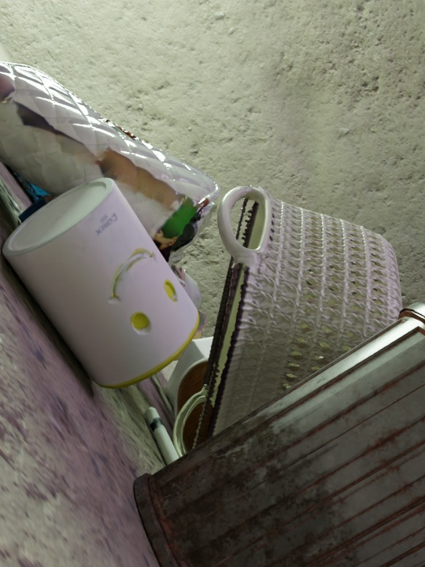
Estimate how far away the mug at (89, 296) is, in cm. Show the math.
Opposite edges: (47, 203), (164, 368)
Actual span ≈ 12.6 cm
Span in pixels = √((164 − 47)² + (368 − 203)²) = 202 px
Focal length ≈ 720 px
Distance from the camera = focal length × actual span / span in pixels = 720 × 12.6 / 202 = 44.9 cm
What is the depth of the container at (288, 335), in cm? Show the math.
Opposite edges: (239, 187), (186, 453)
Actual span ≈ 22.2 cm
Span in pixels = √((239 − 186)² + (453 − 187)²) = 271 px
Distance from the camera = focal length × actual span / span in pixels = 720 × 22.2 / 271 = 59.0 cm
